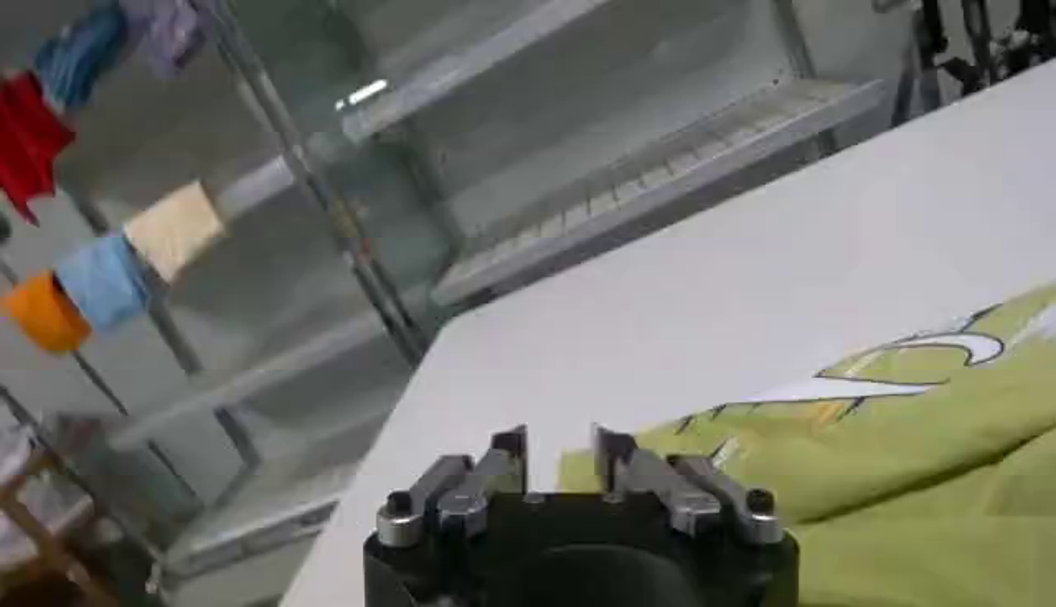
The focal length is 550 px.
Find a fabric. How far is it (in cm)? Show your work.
Location: (35, 304)
Edge pixels: (23, 284), (69, 350)
Apparent size = √((69 − 23)² + (350 − 284)²) = 80 px
Physical size ≈ 18.0 cm
Depth = focal length × physical size / apparent size = 550 × 18.0 / 80 = 123.8 cm
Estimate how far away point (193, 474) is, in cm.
187.1
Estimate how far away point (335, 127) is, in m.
1.07
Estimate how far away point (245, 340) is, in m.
1.68
